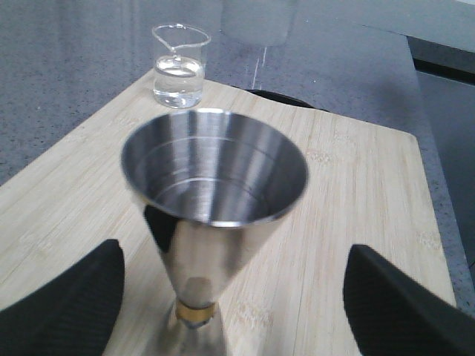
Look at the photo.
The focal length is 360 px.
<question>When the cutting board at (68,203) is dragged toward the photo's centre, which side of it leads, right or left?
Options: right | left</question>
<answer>right</answer>
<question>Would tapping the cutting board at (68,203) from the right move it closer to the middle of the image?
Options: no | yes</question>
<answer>no</answer>
